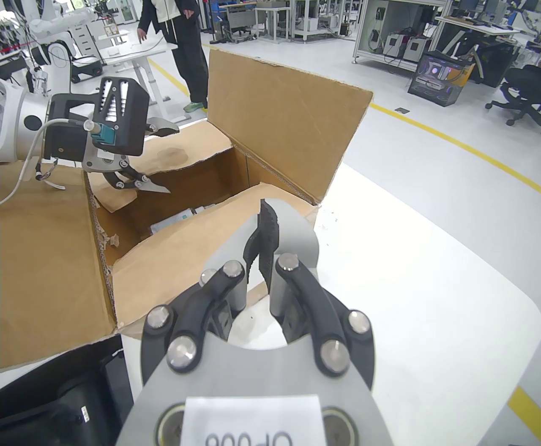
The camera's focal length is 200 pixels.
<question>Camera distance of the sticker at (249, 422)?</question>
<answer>1.7 in</answer>
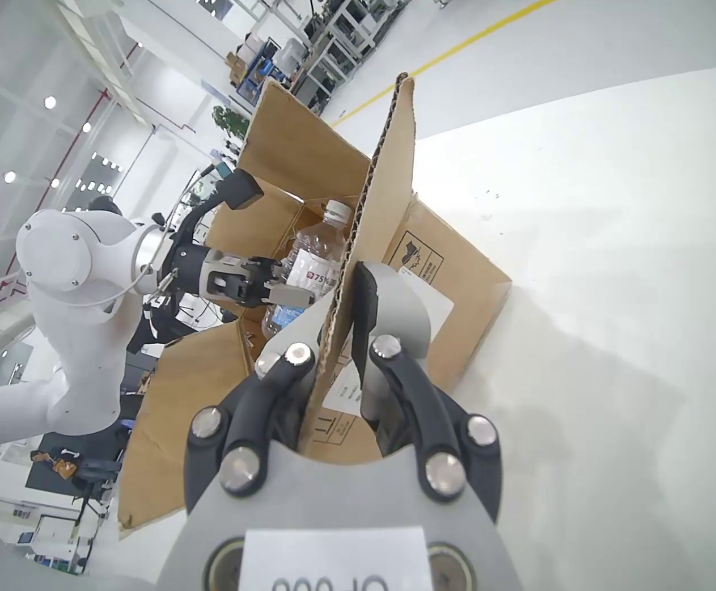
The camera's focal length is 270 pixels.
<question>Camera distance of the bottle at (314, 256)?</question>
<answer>11.9 in</answer>
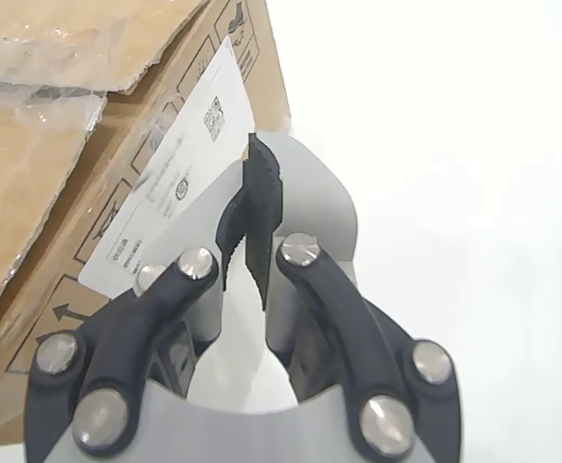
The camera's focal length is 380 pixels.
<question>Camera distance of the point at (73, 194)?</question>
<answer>5.2 in</answer>
